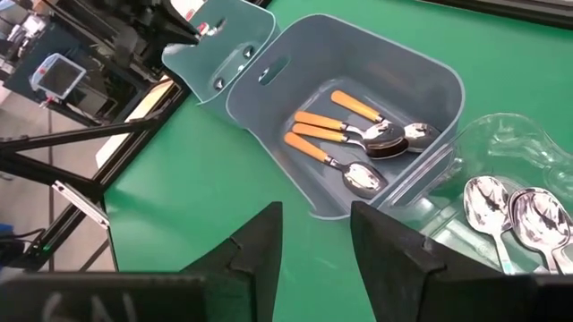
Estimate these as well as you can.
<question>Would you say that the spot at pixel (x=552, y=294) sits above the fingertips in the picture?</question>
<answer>No.</answer>
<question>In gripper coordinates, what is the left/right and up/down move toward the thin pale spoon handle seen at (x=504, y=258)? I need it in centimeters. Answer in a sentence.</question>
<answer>To line the gripper up with the thin pale spoon handle seen at (x=504, y=258) in its own frame, it should move 19.1 cm to the right and 12.3 cm down.</answer>
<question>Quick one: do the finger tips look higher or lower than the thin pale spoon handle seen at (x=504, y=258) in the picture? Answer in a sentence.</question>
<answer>The finger tips are higher in the picture.</answer>
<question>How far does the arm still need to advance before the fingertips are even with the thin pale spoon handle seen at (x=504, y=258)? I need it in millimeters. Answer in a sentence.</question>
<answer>Counting only the direction the gripper points, the thin pale spoon handle seen at (x=504, y=258) is ahead of the jaw tips by 123 mm.</answer>
